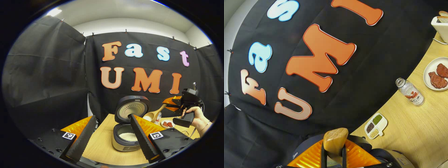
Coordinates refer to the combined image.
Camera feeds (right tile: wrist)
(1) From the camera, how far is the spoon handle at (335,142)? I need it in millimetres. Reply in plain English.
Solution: The spoon handle at (335,142) appears at a camera distance of 103 mm.
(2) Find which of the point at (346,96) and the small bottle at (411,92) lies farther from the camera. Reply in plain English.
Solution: Out of the point at (346,96) and the small bottle at (411,92), the one further from the camera is the point at (346,96).
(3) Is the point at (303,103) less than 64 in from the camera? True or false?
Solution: true
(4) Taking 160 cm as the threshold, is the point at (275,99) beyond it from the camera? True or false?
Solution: false
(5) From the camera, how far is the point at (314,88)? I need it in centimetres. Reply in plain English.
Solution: In this image, the depth of the point at (314,88) is roughly 63.0 cm.
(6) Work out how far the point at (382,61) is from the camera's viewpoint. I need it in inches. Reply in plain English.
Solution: The camera sees the point at (382,61) at a depth of 21.8 in.
